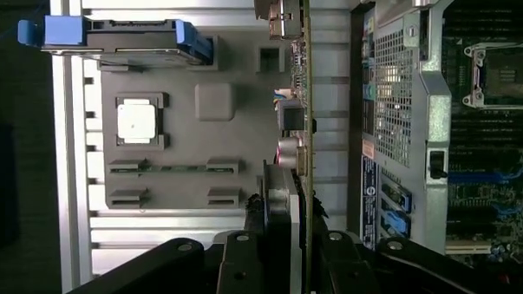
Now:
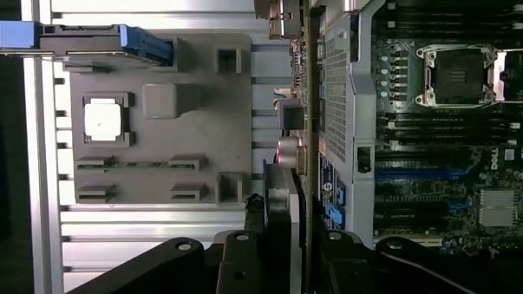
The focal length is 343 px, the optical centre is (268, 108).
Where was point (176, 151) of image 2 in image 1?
[212, 154]
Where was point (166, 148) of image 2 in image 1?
[202, 151]
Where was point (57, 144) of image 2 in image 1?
[87, 146]
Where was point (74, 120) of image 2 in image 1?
[105, 122]
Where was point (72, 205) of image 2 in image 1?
[101, 211]
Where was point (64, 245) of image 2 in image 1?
[94, 251]
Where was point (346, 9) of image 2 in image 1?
[417, 3]
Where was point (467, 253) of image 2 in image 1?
[515, 260]
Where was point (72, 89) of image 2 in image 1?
[103, 89]
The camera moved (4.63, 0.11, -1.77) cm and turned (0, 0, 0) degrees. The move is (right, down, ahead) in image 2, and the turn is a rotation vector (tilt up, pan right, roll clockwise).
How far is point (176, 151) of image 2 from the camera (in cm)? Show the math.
Match in image 1: (212, 154)
Lens distortion: small
Corrected for the turn = (212, 154) rotated by (0, 0, 0) degrees = (212, 154)
Parallax in x = 212 - 176 = 36 px
Pixels from centre = 212 - 268 = -56 px
Depth = (focal length * move right - pixels from centre * move ahead) / parallax = (343 * 4.63 - (-56) * (-1.77)) / 36 = (1588.09 - 99.12) / 36 = 1488.97 / 36 = 41.4 cm
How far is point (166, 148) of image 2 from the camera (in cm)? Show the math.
Match in image 1: (202, 151)
Lens distortion: small
Corrected for the turn = (202, 151) rotated by (0, 0, 0) degrees = (202, 151)
Parallax in x = 202 - 166 = 36 px
Pixels from centre = 202 - 268 = -66 px
Depth = (focal length * move right - pixels from centre * move ahead) / parallax = (343 * 4.63 - (-66) * (-1.77)) / 36 = (1588.09 - 116.82) / 36 = 1471.27 / 36 = 40.9 cm
